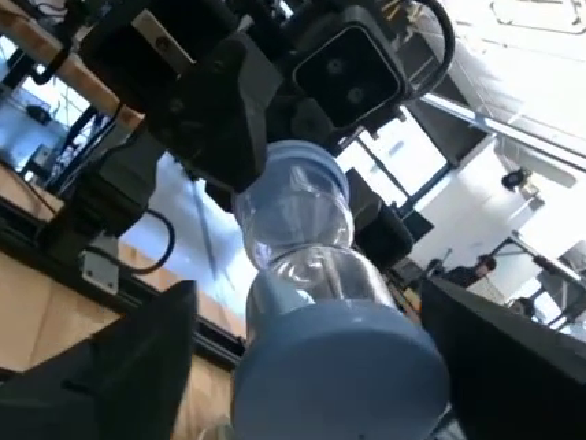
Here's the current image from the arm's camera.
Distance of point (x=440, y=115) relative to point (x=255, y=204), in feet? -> 17.6
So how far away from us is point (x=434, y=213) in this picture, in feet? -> 16.3
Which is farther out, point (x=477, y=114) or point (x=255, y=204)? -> point (x=477, y=114)
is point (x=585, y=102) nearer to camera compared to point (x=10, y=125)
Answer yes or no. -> No
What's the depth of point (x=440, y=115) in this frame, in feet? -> 16.8
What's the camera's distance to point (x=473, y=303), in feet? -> 0.3
